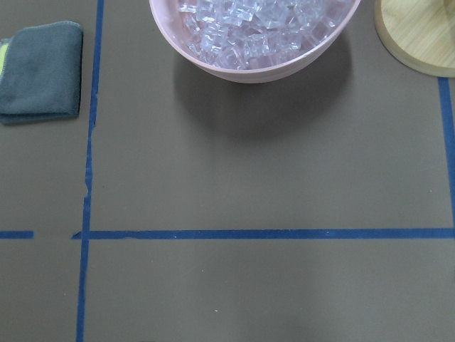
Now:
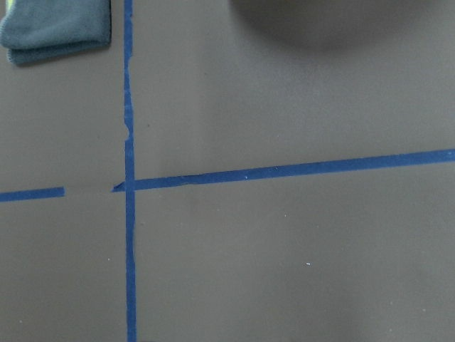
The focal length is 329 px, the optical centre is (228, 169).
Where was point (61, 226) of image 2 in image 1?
[29, 263]
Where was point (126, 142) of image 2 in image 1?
[85, 198]
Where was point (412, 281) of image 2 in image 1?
[291, 330]
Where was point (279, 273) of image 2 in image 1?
[194, 316]
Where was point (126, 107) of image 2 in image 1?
[87, 169]
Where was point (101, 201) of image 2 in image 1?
[61, 246]
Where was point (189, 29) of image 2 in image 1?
[141, 110]
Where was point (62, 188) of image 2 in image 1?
[31, 232]
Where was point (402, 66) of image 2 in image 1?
[299, 159]
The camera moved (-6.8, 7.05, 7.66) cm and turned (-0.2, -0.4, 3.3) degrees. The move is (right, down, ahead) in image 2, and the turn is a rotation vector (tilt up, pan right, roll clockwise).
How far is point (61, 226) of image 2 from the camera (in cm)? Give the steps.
Match in image 1: (29, 263)
Lens distortion: small
With the camera's turn undone = (29, 263) rotated by (0.2, 0.4, -3.3) degrees = (38, 273)
Shift in y = 273 - 226 = 47 px
Pixels from centre = 273 - 169 = 104 px
Depth = (focal length · move down - pixels from centre · move ahead) / shift = (329 · 7.05 - 104 · 7.66) / 47 = (2319.45 - 796.64) / 47 = 1522.81 / 47 = 32.4 cm
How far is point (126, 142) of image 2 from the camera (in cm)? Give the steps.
Match in image 1: (85, 198)
Lens distortion: small
With the camera's turn undone = (85, 198) rotated by (0.2, 0.4, -3.3) degrees = (90, 205)
Shift in y = 205 - 142 = 63 px
Pixels from centre = 205 - 169 = 36 px
Depth = (focal length · move down - pixels from centre · move ahead) / shift = (329 · 7.05 - 36 · 7.66) / 63 = (2319.45 - 275.76) / 63 = 2043.69 / 63 = 32.4 cm
